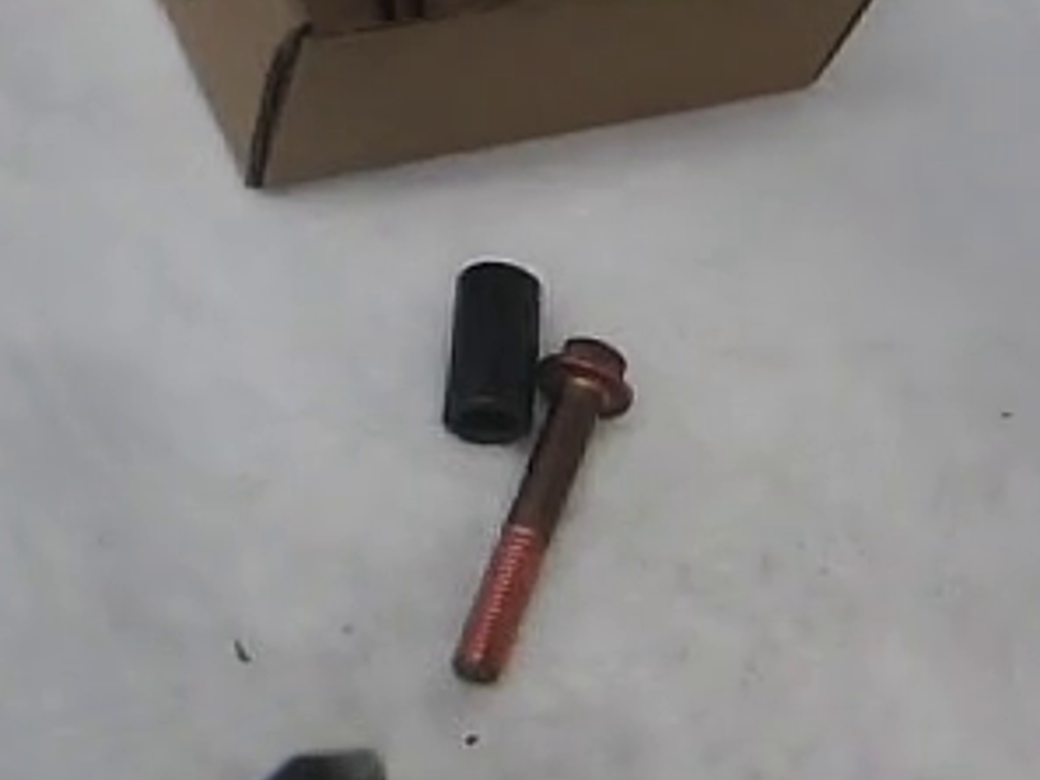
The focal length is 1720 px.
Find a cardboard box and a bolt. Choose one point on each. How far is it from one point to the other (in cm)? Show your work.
Cardboard box: at (565, 57), depth ≈ 36.4 cm
Bolt: at (586, 379), depth ≈ 34.5 cm
Offset across the image ≈ 6.8 cm
Depth offset = 36.4 - 34.5 = 1.9 cm
Total distance = sqrt(offset across the image^2 + depth offset^2) = sqrt(6.8^2 + 1.9^2) = 7.1 cm
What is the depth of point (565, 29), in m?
0.354
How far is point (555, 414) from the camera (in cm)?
34.4
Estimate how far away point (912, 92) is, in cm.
44.5
